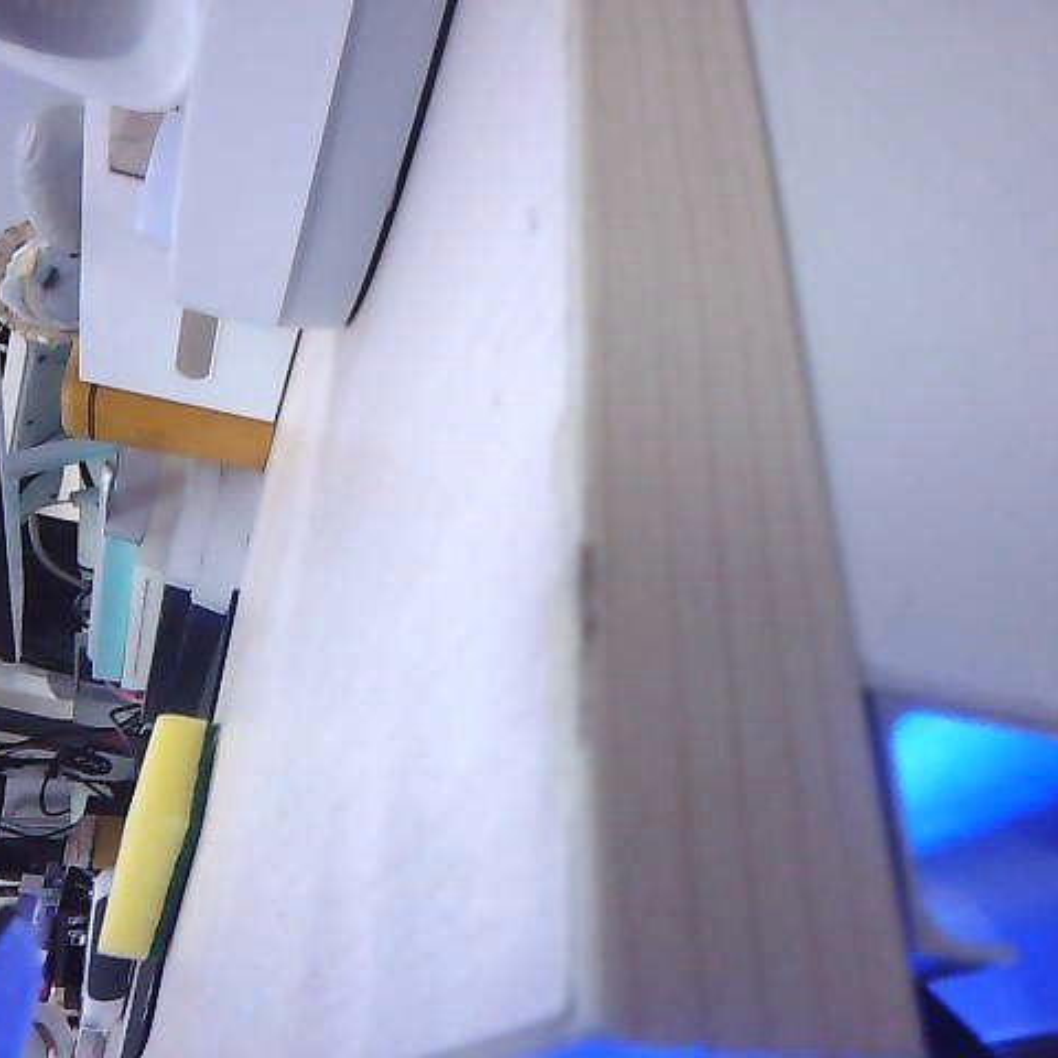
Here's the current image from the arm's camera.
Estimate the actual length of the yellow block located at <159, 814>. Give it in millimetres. ~122 millimetres
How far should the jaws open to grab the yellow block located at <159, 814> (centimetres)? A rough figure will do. ~3 centimetres
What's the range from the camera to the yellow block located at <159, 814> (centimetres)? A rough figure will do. ~46 centimetres
